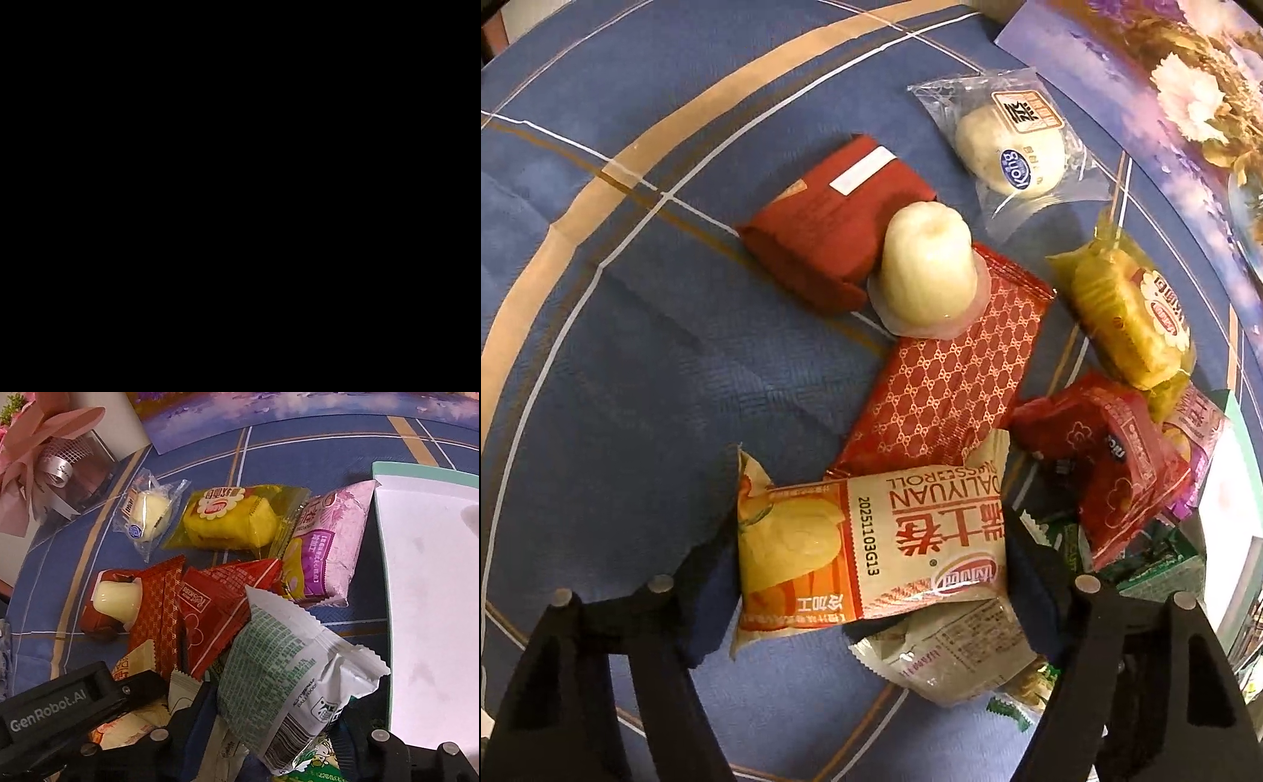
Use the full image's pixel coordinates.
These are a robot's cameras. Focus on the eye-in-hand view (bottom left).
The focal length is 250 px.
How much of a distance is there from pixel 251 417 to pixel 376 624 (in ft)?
1.046

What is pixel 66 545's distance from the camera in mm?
368

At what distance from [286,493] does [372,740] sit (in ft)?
0.547

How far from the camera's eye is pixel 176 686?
14.2 cm

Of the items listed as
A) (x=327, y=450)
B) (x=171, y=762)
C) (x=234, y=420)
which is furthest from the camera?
(x=234, y=420)

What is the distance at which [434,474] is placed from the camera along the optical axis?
0.483 feet

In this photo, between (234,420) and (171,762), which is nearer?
(171,762)

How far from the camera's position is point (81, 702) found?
0.077 meters

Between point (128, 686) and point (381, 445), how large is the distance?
0.315 m

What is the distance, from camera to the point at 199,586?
14.0 centimetres

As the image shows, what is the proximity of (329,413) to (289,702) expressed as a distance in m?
0.353

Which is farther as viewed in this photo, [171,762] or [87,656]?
[87,656]

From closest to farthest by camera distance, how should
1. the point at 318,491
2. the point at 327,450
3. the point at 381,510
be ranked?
the point at 381,510, the point at 318,491, the point at 327,450

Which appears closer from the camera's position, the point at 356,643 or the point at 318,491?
the point at 356,643

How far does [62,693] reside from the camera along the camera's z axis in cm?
7.5

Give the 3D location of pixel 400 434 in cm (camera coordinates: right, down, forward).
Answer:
(18.3, -19.5, 21.3)

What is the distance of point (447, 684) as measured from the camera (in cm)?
10.3

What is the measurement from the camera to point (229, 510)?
0.166 m

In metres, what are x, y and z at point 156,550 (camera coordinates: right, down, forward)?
(-0.085, -0.039, 0.245)

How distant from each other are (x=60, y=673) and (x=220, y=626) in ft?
0.832

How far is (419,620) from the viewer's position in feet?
0.419

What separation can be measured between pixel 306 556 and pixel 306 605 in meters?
0.027

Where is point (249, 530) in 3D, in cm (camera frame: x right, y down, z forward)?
(0.7, -3.9, 17.0)
